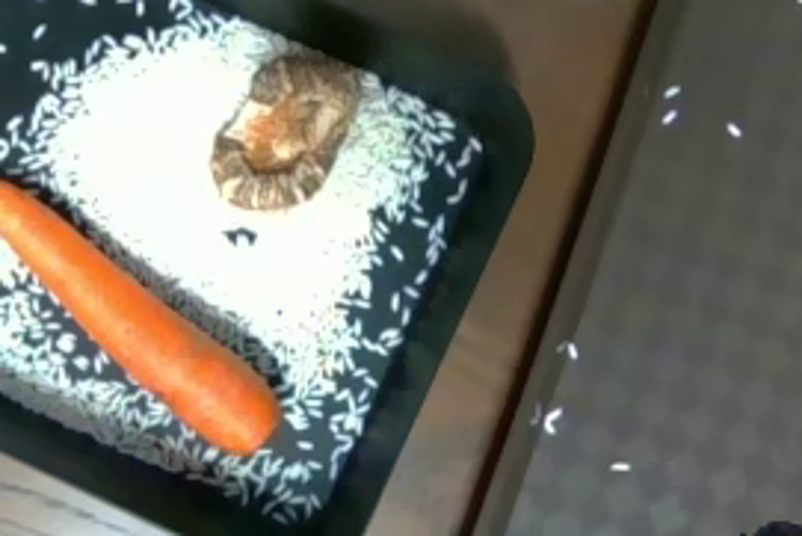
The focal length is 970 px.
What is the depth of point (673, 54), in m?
0.37
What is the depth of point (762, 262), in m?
0.36
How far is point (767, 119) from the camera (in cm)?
36.6
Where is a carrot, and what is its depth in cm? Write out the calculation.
Pixel: (170, 356)
Edge pixels: (97, 341), (143, 287)
Span in the image = sqrt((143 - 97)^2 + (341 - 287)^2) = 71 px
Actual span: about 2.5 cm
Depth = focal length * actual span / span in the image = 970 * 2.5 / 71 = 34.2 cm
